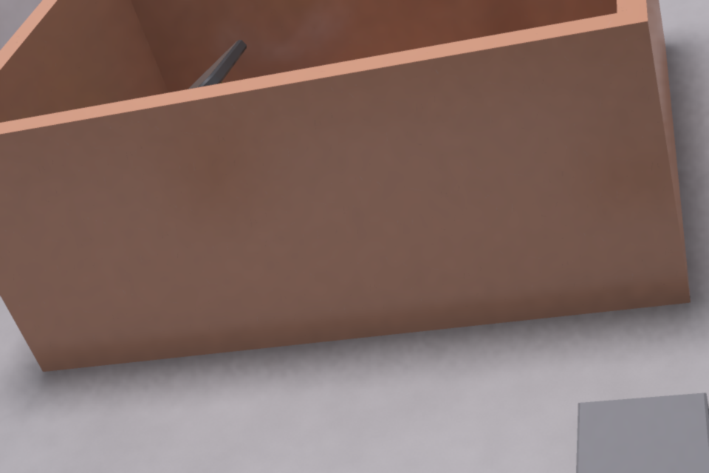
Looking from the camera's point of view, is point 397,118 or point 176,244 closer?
point 397,118

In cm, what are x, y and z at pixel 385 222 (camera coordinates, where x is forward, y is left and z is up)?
(64.4, -1.7, 0.7)

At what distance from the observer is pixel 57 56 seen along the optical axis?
798mm

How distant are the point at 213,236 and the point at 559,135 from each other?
20.2 centimetres

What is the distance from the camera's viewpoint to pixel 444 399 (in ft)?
2.083

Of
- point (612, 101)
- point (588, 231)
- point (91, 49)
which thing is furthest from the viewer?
point (91, 49)

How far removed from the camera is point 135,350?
0.733 metres

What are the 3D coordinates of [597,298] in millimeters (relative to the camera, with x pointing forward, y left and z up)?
(652, -133, -34)

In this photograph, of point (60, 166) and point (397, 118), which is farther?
point (60, 166)

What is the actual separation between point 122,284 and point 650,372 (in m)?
0.305

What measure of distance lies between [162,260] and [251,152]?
0.321 ft

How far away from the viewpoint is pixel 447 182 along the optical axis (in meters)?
0.622

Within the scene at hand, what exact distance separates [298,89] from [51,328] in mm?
243

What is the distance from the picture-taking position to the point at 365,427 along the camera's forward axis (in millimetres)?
634

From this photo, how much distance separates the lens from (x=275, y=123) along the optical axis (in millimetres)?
618

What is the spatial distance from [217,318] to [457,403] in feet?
0.528

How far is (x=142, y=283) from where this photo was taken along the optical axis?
699 mm

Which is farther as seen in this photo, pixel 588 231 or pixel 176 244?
pixel 176 244

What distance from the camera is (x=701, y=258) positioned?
671mm

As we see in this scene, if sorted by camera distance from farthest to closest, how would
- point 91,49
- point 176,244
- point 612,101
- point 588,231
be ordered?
1. point 91,49
2. point 176,244
3. point 588,231
4. point 612,101

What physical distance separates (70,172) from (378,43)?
32.0 centimetres

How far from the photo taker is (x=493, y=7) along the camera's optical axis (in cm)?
87.0

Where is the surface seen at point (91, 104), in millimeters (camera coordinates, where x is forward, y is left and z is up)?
(834, 184, 92)
